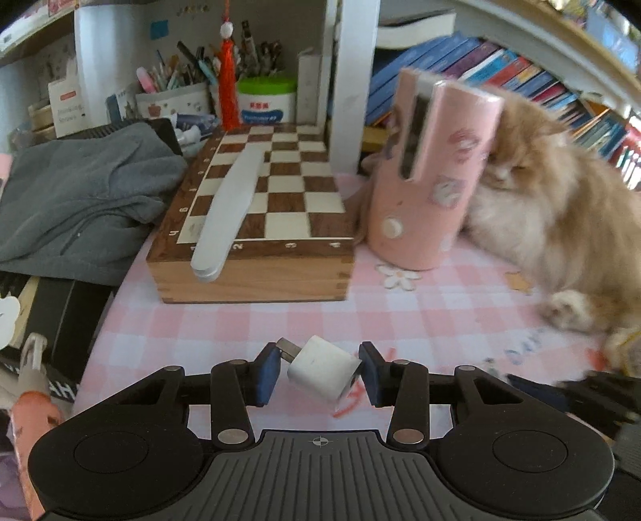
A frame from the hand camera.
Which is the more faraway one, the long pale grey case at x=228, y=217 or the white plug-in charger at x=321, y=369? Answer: The long pale grey case is farther.
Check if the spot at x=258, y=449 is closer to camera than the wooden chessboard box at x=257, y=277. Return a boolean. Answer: True
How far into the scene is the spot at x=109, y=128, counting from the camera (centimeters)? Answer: Roughly 29.4 cm.
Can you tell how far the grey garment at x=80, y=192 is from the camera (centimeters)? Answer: About 19.2 cm.
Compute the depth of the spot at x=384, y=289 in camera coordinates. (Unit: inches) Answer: That's 9.3 in.
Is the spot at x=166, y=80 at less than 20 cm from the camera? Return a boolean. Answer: False
